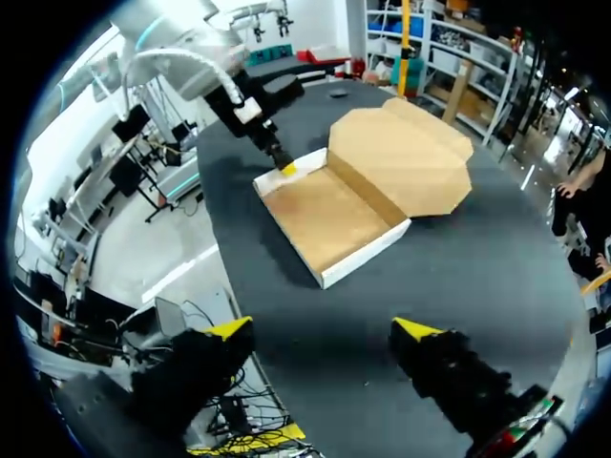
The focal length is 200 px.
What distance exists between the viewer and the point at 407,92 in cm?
193.4

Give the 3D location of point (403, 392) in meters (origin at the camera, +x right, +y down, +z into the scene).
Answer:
(0.104, 0.184, 0.182)

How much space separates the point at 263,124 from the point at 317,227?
16.8cm

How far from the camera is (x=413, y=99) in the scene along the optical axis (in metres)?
1.91

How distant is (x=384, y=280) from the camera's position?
0.26 m

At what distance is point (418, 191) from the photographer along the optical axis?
0.778ft

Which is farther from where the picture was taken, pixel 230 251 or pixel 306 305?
pixel 230 251

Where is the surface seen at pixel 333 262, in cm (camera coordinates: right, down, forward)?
(1.9, 2.4, 27.1)

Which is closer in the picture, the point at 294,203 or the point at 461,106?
the point at 294,203

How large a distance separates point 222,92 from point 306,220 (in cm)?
22.1

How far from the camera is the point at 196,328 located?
85.8 cm

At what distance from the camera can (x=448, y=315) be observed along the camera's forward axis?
0.727 ft

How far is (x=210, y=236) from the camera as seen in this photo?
4.133 ft

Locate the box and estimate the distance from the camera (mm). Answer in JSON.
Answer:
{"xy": [325, 214], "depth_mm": 310}

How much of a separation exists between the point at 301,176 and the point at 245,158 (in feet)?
0.54

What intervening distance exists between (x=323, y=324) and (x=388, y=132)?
0.31 m

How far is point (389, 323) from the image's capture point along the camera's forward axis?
0.748 feet

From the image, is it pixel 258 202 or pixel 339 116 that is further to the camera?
pixel 339 116
